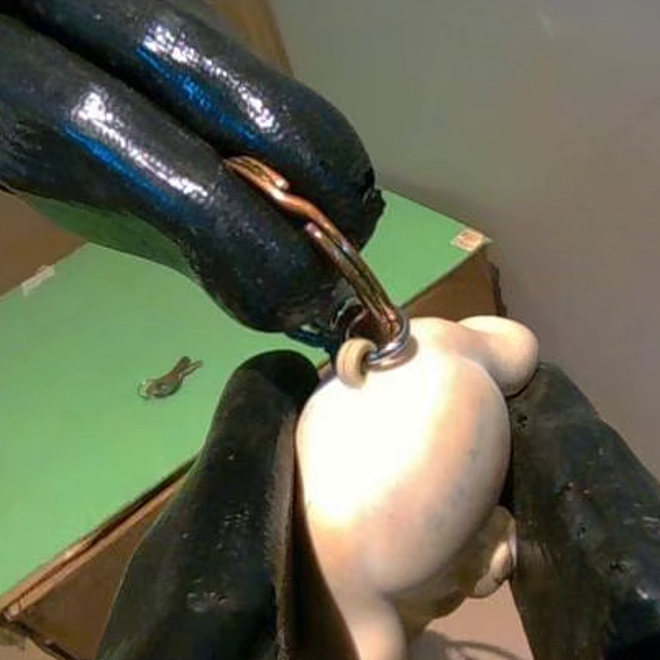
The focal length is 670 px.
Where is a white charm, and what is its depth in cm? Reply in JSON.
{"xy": [403, 452], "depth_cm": 7.3}
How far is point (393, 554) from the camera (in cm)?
7.2
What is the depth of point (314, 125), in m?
0.077
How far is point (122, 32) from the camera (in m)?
0.081
